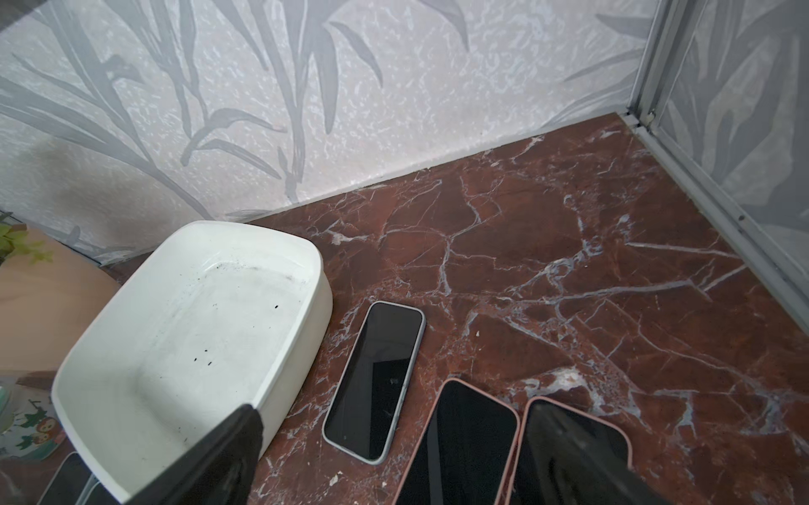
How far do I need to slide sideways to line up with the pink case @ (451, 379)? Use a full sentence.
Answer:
The side offset from the fingertips to the pink case @ (451, 379) works out to 5.4 centimetres right.
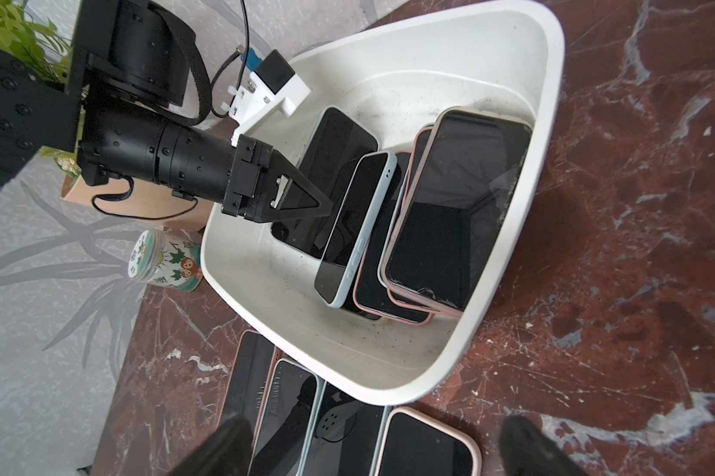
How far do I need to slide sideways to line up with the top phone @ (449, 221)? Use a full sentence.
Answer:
The side offset from the fingertips to the top phone @ (449, 221) works out to 5.6 centimetres right.
